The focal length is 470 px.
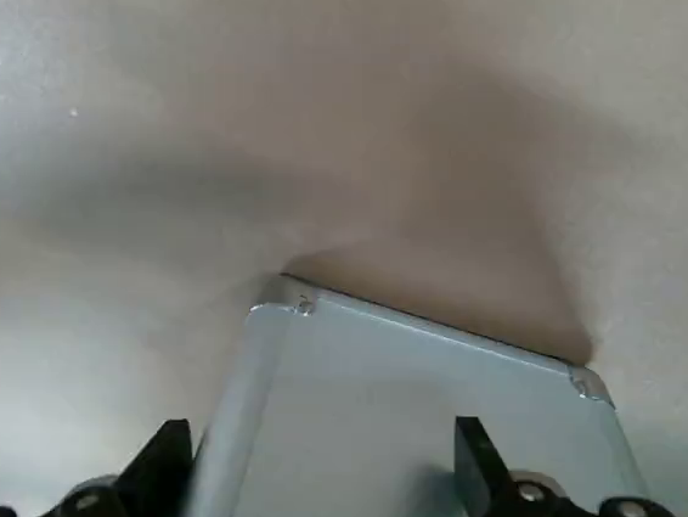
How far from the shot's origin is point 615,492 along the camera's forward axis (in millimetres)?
159

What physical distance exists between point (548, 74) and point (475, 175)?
38 mm

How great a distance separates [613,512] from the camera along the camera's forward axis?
8.9 centimetres

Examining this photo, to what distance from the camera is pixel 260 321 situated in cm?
17.3

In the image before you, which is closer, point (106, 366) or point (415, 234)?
point (415, 234)

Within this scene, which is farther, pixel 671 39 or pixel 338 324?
pixel 338 324

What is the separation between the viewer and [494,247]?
18.0 cm

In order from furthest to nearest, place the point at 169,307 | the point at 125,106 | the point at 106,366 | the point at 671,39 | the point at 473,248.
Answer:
the point at 106,366
the point at 169,307
the point at 473,248
the point at 125,106
the point at 671,39

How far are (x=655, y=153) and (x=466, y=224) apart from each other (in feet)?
0.213

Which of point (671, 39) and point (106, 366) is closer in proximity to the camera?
point (671, 39)

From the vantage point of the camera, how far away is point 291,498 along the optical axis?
0.127m

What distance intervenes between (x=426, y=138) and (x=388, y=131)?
13 millimetres

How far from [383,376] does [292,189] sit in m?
0.075

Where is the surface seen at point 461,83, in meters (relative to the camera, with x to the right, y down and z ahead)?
(0.036, -0.054, 0.144)

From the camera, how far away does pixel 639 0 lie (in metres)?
0.125

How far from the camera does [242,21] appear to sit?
5.50 inches

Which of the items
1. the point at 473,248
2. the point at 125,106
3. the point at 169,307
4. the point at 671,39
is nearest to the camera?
the point at 671,39

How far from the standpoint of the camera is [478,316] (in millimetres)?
203

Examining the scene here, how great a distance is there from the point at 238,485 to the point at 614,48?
0.529ft

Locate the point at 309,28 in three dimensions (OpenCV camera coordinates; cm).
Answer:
(-1.0, -6.8, 13.9)

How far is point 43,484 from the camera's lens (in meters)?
0.354

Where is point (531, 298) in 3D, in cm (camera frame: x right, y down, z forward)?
(7.8, 1.7, 19.4)

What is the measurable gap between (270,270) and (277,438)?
0.258ft
